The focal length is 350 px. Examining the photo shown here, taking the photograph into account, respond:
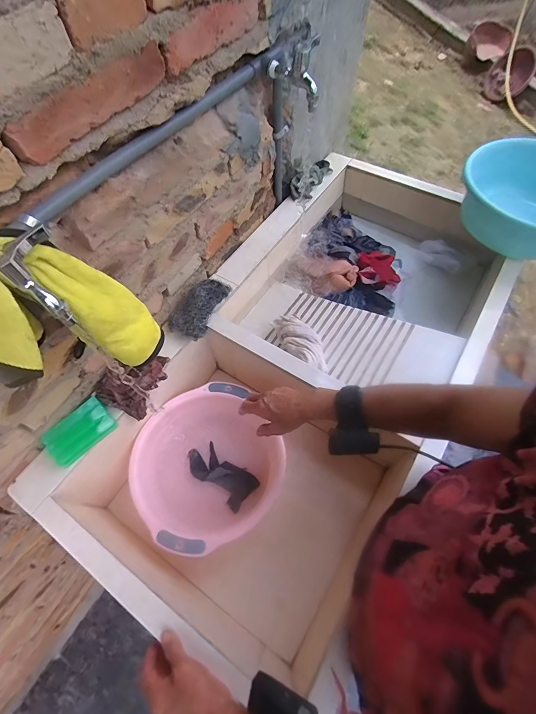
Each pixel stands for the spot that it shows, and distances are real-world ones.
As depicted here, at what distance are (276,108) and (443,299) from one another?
65.9 cm

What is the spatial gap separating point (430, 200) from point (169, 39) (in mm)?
870

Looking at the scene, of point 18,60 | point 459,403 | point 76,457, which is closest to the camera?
point 18,60

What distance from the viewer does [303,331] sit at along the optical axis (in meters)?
0.75

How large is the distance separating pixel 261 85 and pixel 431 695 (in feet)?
3.03

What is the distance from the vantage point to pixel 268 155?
0.80 metres

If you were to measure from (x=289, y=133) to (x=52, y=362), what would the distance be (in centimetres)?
75.2

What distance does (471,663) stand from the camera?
0.21 metres

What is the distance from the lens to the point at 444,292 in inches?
38.97

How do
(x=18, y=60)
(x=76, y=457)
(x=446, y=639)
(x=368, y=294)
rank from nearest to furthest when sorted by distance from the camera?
(x=446, y=639) < (x=18, y=60) < (x=76, y=457) < (x=368, y=294)

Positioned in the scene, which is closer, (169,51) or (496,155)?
(169,51)

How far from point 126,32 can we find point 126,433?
63.7 cm

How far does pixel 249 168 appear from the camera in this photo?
0.75 meters

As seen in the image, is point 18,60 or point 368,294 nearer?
point 18,60

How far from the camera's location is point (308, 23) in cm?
69.7

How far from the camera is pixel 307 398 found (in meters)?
0.53

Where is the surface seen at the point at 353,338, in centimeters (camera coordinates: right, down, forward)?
(19.1, -4.2, 77.3)

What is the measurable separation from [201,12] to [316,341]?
21.33 inches

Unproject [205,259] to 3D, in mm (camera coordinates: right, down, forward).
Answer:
(-139, -215, 765)

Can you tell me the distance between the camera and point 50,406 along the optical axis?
0.57 meters

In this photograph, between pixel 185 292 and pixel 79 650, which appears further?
pixel 79 650

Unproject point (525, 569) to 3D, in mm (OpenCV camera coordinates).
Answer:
(158, 131, 213)

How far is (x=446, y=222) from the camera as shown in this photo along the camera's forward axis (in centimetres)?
105.9
